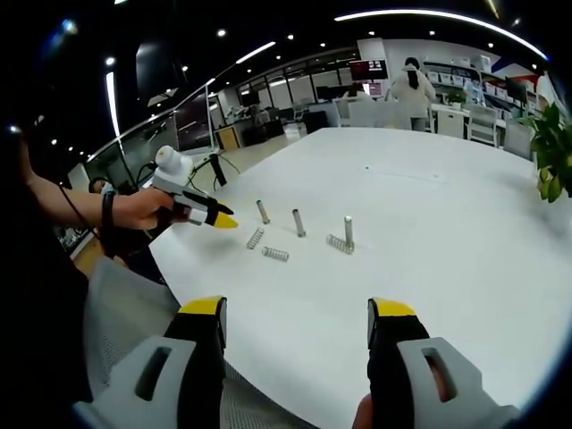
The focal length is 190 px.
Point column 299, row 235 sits 14.5 in from the camera.
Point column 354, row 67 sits 94.2 in from the camera.
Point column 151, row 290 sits 11.3 in from the camera.
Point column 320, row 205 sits 17.2 in from the camera.
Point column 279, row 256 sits 13.2 in from the camera.
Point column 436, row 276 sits 8.4 in from the camera.
